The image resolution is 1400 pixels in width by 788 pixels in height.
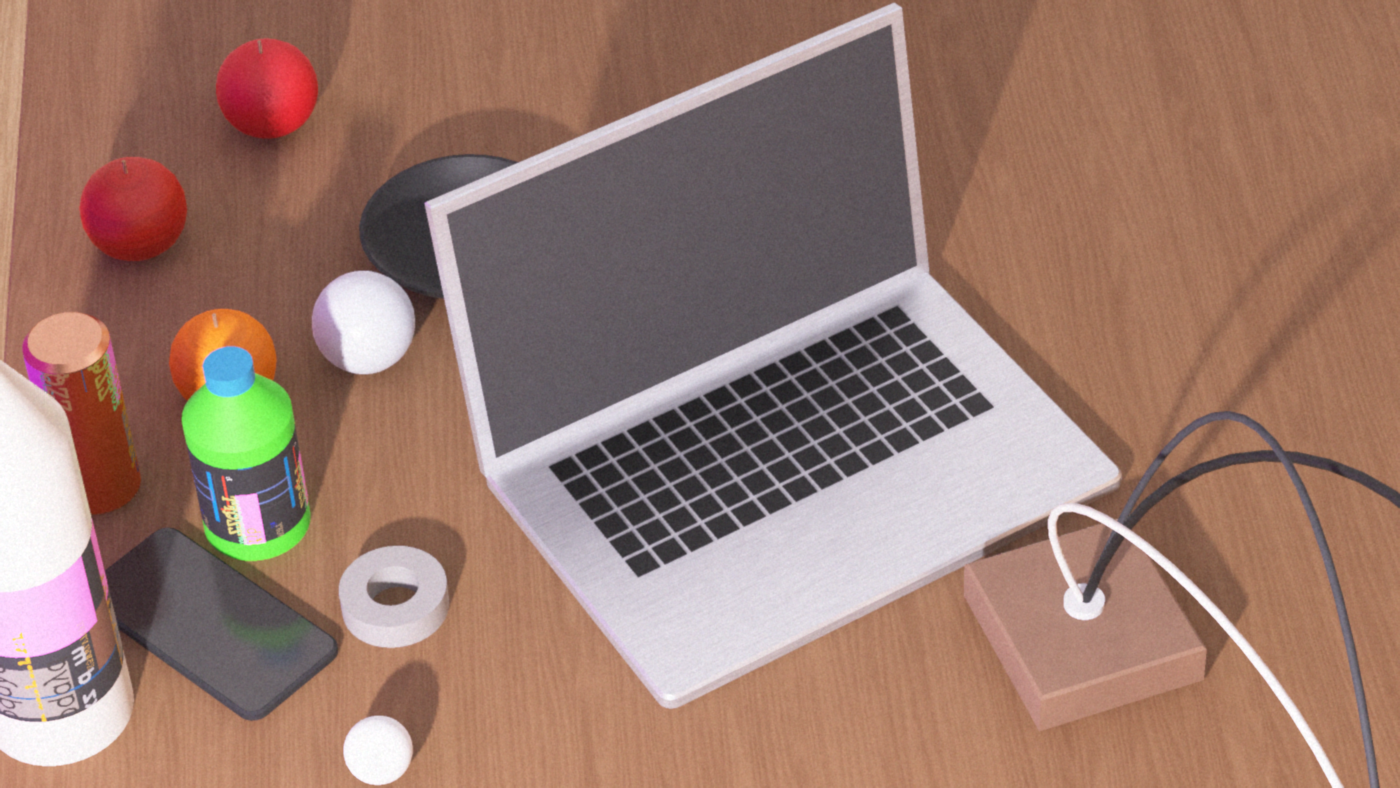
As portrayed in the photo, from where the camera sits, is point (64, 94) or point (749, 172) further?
point (64, 94)

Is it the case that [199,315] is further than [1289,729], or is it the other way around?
[199,315]

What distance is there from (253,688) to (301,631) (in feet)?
0.166

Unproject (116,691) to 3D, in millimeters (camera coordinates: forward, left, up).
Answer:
(2080, 344, -175)

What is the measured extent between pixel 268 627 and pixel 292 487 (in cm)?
8.9

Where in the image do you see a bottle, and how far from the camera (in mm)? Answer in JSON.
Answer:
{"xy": [245, 459], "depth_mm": 2130}

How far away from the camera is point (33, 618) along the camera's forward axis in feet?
6.540

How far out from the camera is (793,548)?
2.166 metres

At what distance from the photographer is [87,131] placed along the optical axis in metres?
2.487

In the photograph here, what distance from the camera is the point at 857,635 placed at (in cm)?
213.1

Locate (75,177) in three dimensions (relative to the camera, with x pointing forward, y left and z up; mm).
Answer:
(2453, 434, 150)

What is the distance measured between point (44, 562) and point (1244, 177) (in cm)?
88.9

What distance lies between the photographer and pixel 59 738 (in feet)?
6.787

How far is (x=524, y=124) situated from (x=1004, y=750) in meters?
0.644

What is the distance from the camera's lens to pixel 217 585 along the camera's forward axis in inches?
85.40

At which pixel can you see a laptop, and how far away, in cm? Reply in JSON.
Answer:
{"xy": [743, 367], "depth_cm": 227.8}

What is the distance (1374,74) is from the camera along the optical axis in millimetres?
2474

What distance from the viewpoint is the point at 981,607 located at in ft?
6.946

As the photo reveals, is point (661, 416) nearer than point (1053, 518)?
No
